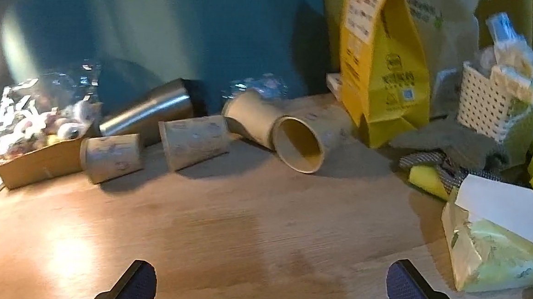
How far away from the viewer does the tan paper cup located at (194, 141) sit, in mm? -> 352 millimeters
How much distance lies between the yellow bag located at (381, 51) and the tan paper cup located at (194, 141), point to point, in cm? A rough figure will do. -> 26 centimeters
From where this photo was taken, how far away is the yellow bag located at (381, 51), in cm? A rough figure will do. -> 29 centimeters
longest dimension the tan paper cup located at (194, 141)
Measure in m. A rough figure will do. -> 0.09 meters
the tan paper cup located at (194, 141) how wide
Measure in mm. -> 59 millimeters
